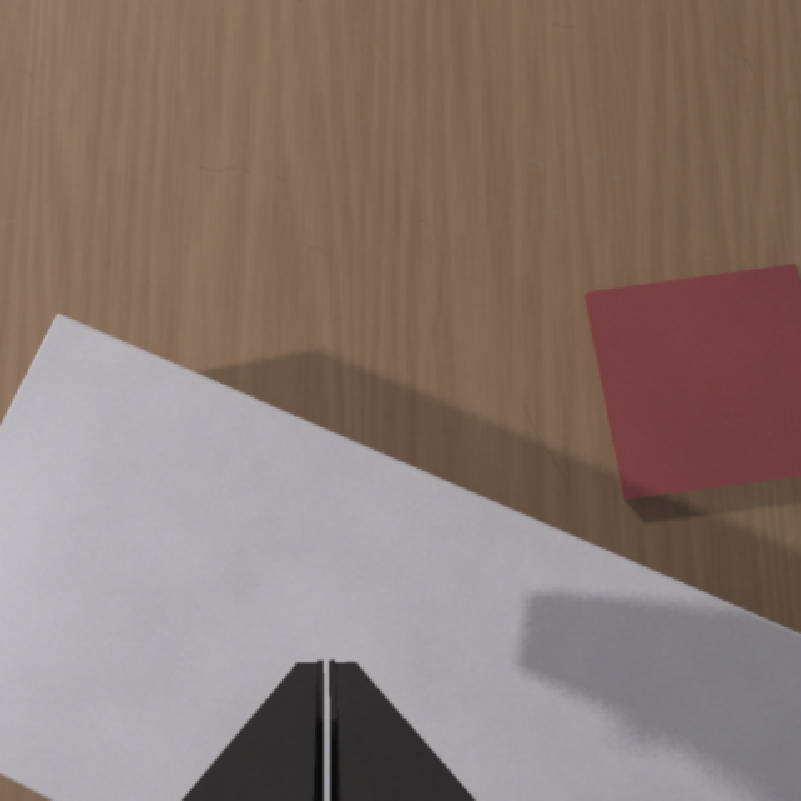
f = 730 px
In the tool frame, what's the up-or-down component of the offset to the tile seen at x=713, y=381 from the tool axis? up: 47 millimetres
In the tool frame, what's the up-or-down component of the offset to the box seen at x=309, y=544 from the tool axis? up: 10 millimetres
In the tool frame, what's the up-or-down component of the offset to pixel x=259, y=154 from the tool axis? up: 141 millimetres
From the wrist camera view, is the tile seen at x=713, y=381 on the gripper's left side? no
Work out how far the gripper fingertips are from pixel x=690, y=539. approximately 205 millimetres
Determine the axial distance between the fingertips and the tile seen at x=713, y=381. approximately 160 millimetres
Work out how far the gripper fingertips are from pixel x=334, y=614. approximately 63 millimetres
